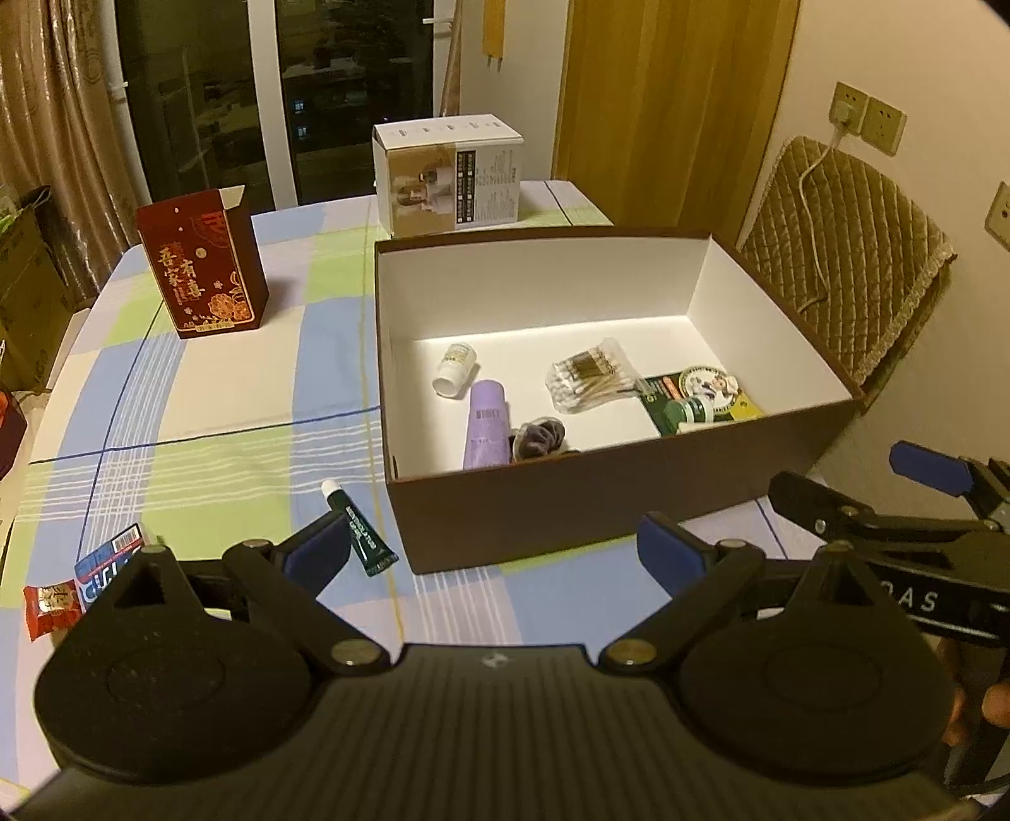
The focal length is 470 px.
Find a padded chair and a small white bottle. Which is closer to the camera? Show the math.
Padded chair: at (845, 278), depth ≈ 63.8 cm
Small white bottle: at (456, 367), depth ≈ 40.7 cm
Comparison: 40.7 < 63.8
Closer to the camera: small white bottle
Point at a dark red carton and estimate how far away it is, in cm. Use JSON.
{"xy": [202, 268], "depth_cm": 40.0}
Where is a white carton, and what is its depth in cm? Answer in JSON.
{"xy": [448, 173], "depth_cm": 55.4}
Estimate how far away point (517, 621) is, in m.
0.29
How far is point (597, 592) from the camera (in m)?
0.30
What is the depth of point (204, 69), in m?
1.15
